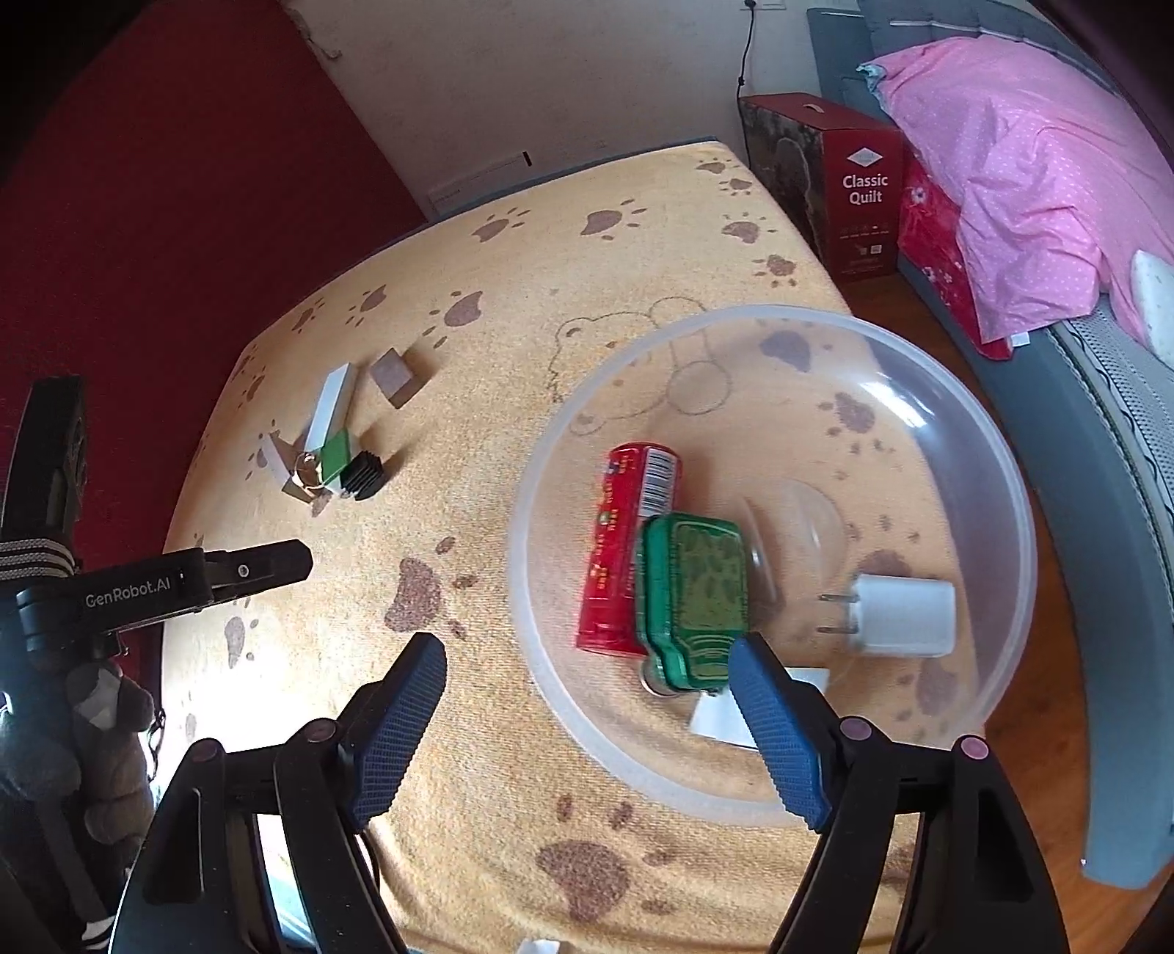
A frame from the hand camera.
How far does the camera sit from the green case located at <690, 561>? Round it.
=> 6 inches
